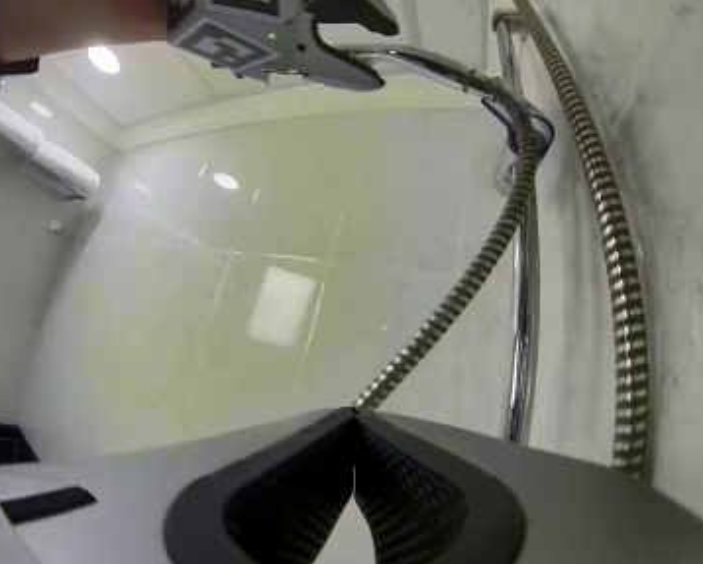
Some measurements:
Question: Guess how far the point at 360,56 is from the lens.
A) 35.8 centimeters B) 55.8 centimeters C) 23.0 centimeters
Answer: C

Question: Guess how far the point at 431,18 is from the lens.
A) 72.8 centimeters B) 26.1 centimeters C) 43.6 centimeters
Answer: C

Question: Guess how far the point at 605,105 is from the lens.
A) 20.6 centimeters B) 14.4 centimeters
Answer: B

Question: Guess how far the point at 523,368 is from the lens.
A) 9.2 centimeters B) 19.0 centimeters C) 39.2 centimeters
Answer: B

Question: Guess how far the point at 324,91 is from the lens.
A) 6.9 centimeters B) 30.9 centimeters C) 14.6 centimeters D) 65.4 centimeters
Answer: D

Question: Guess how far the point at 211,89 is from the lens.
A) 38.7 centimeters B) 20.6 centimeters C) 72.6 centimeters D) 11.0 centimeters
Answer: C

